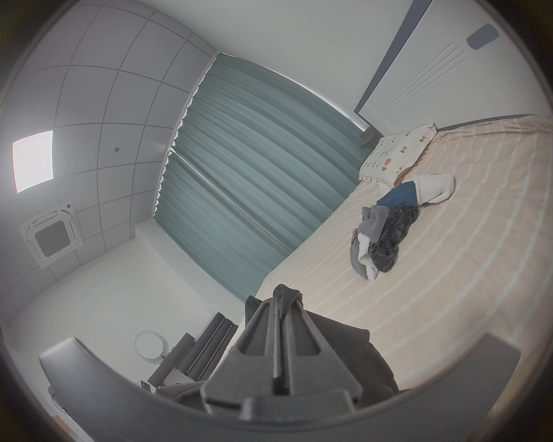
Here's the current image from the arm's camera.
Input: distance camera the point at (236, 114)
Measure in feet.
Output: Roughly 5.3 feet.
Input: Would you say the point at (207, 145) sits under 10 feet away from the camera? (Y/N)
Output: Y.
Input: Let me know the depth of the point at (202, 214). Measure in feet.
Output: Roughly 7.5 feet.
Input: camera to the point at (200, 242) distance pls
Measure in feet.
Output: Roughly 8.2 feet.
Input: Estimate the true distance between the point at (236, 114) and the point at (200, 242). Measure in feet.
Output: Roughly 7.0 feet.
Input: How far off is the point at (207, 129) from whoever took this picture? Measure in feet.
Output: Roughly 5.8 feet.
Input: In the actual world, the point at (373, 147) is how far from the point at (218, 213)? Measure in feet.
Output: Roughly 7.1 feet.
